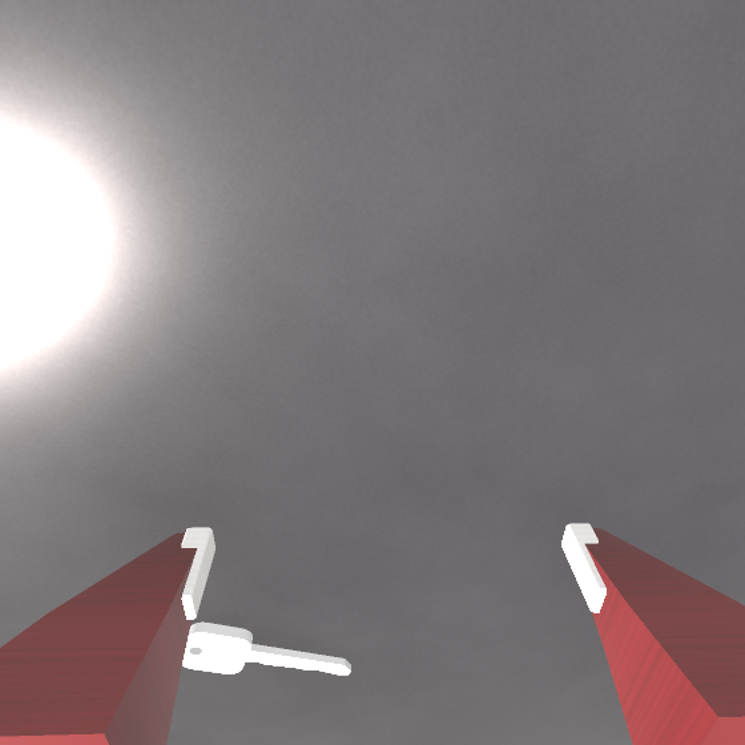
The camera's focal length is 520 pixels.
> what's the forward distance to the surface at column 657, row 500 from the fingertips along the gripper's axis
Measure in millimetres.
Roughly 10 millimetres ahead of the tips.
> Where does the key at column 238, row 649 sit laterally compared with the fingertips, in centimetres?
For the key at column 238, row 649: 4.5 centimetres left.
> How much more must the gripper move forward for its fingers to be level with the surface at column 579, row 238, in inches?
0.3 inches.
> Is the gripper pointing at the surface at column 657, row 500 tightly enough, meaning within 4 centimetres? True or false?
false
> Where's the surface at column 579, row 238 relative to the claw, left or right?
Right.
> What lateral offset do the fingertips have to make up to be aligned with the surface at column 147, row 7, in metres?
0.039 metres left, more or less.
